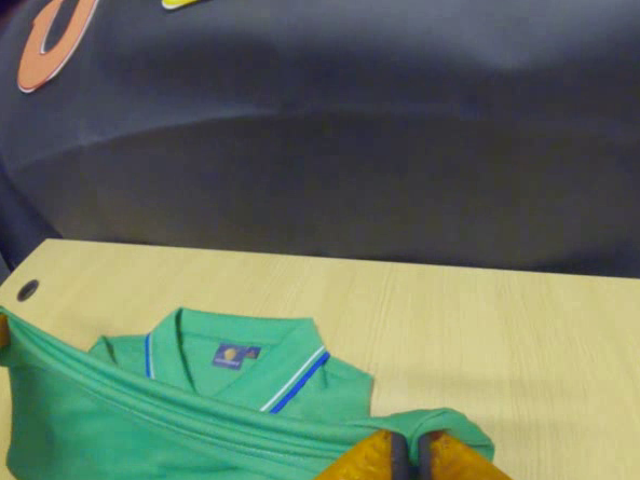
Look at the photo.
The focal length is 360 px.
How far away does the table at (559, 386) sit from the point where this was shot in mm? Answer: Roughly 202 millimetres
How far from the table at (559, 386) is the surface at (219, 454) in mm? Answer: Roughly 267 millimetres
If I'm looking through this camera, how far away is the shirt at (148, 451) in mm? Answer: Roughly 189 millimetres
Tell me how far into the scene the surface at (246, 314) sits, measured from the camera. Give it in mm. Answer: Roughly 336 millimetres
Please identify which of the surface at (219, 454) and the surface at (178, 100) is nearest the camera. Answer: The surface at (219, 454)
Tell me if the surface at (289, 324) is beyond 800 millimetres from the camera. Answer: No
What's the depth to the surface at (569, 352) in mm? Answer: Roughly 230 millimetres
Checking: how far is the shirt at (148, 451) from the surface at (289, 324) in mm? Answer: Roughly 183 millimetres
